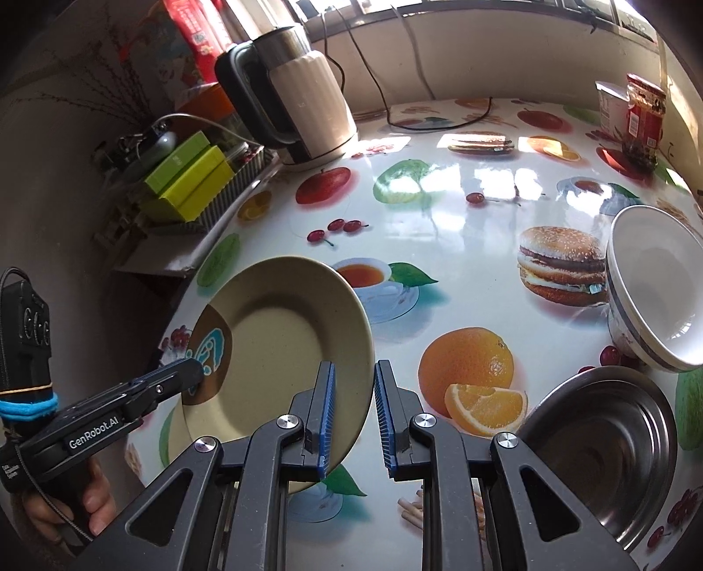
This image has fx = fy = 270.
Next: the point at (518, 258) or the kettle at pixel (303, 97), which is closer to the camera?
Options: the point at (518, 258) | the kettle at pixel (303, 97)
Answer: the point at (518, 258)
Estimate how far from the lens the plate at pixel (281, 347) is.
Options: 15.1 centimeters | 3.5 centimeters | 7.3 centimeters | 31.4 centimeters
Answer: 15.1 centimeters
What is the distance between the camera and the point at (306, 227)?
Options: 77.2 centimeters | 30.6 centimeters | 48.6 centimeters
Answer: 30.6 centimeters
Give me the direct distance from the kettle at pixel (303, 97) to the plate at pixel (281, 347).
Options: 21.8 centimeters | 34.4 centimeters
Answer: 34.4 centimeters
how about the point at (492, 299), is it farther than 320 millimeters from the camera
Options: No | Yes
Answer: No
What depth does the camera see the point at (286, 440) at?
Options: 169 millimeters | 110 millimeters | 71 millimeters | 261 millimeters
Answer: 71 millimeters
